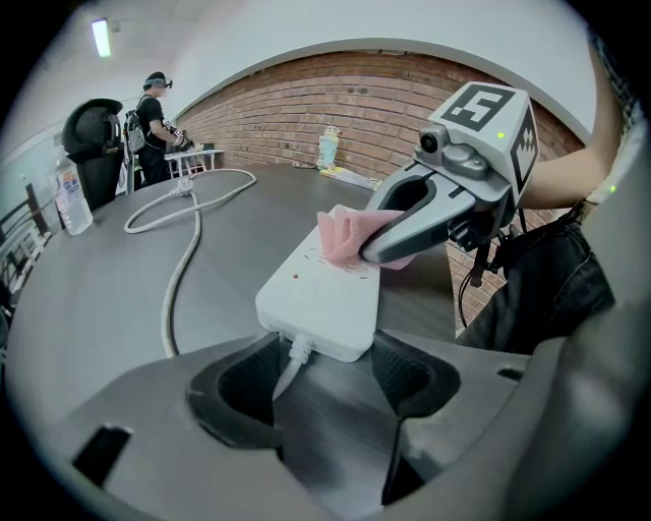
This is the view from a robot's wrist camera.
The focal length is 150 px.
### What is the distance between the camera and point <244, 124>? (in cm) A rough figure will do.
100 cm

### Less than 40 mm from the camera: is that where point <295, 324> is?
No

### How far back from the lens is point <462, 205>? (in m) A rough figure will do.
0.09 m

